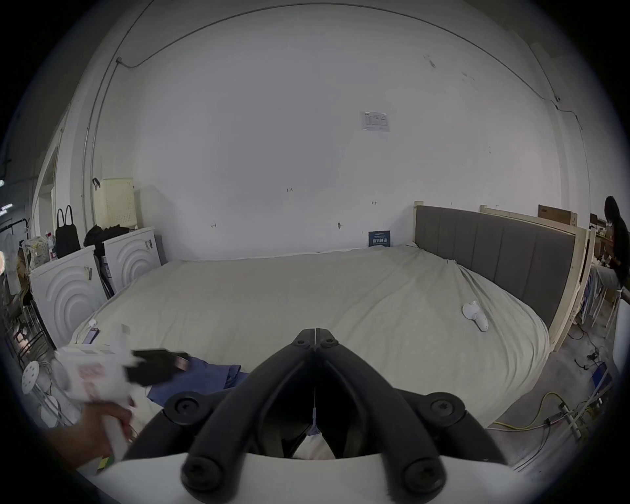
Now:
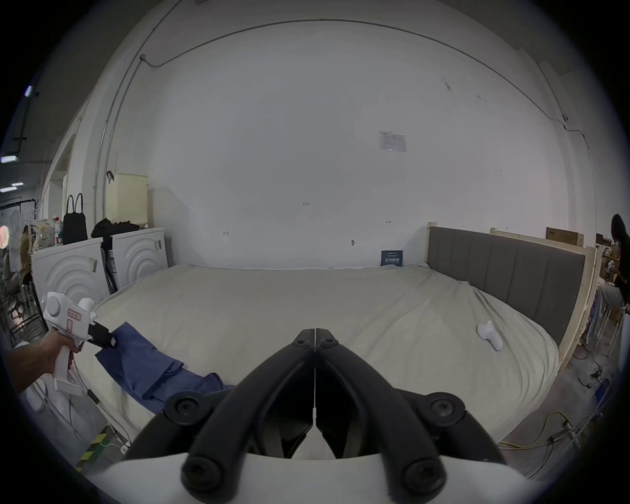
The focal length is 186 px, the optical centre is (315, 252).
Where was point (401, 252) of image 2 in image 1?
[388, 232]
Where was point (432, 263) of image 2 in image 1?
[420, 242]
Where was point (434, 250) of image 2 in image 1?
[421, 229]
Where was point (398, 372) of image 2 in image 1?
[378, 354]
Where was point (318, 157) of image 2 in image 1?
[299, 143]
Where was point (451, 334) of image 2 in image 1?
[435, 315]
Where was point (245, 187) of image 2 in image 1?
[229, 178]
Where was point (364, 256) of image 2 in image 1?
[351, 238]
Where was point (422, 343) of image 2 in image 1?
[404, 324]
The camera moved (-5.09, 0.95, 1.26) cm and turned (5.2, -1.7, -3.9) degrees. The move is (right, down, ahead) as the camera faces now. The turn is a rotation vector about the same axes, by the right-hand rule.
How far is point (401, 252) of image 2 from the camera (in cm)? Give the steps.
Same point in image 1: (388, 232)
Lens distortion: small
Corrected for the turn = (388, 232) rotated by (-5.2, 1.7, 3.9) degrees = (395, 254)
Parallax in x = 395 - 401 = -6 px, too small to triangulate
Depth ≈ 135.2 cm
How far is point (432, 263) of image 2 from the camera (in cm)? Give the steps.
Same point in image 1: (420, 242)
Lens distortion: too large to triangulate
Depth ≈ 115.3 cm
